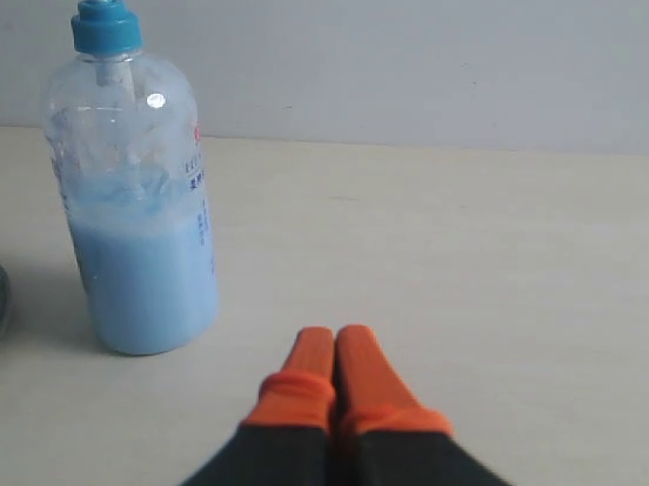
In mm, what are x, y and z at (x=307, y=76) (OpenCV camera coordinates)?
(-20, -191, 657)

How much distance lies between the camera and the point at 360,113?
67.5 centimetres

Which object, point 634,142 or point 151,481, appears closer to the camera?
point 151,481

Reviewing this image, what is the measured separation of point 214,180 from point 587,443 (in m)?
0.425

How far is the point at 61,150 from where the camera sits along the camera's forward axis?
1.066 feet

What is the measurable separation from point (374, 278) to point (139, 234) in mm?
198

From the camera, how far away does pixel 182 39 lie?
64.8cm

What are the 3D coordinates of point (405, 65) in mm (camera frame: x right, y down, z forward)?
(90, -198, 636)

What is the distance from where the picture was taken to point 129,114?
1.034ft

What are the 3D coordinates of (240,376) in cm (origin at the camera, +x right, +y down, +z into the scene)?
(-5.4, 8.6, 38.1)

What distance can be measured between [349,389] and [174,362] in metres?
0.321

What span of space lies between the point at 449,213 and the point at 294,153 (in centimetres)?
20.9

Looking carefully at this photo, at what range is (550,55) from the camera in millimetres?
613

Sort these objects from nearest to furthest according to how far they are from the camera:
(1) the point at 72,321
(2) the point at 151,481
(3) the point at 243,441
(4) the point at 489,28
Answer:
(3) the point at 243,441 → (2) the point at 151,481 → (1) the point at 72,321 → (4) the point at 489,28

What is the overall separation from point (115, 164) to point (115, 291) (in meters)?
0.086

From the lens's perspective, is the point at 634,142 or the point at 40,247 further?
the point at 634,142

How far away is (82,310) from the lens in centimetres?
43.7

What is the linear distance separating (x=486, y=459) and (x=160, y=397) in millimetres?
196

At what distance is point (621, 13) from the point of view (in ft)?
1.906

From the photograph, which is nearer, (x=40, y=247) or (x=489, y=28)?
(x=40, y=247)

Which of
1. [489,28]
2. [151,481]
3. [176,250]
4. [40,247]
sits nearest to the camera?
[151,481]

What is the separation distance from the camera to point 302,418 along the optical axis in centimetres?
8.4

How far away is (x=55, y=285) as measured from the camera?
0.463 m
